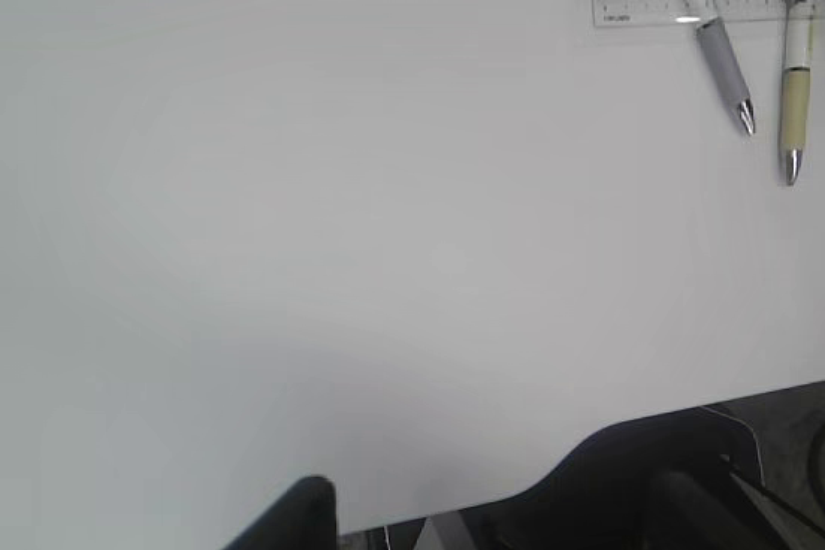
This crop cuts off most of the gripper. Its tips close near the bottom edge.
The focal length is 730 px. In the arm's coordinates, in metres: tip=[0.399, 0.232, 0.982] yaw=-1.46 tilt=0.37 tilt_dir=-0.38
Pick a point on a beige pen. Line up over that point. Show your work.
Beige pen: at (795, 97)
Where the gripper would land: (400, 384)
Offset right in the image ~ 0.187 m
Offset up in the image ~ 0.135 m
Image right, in the arm's axes = (cos(yaw), sin(yaw)) = (cos(-1.46), sin(-1.46)) = (0.111, -0.994)
Image up, in the arm's axes = (-sin(yaw), cos(yaw)) = (0.994, 0.111)
Move = offset right * image right + offset up * image up = 0.187 * (0.111, -0.994) + 0.135 * (0.994, 0.111) = (0.155, -0.171) m
Goal = tip + move = (0.399, 0.232) + (0.155, -0.171) = (0.554, 0.061) m
Length of the move = sqrt(0.155**2 + (-0.171)**2) = 0.231 m
Already lined up (within 0.02 m)? 0.231 >= 0.02, so no
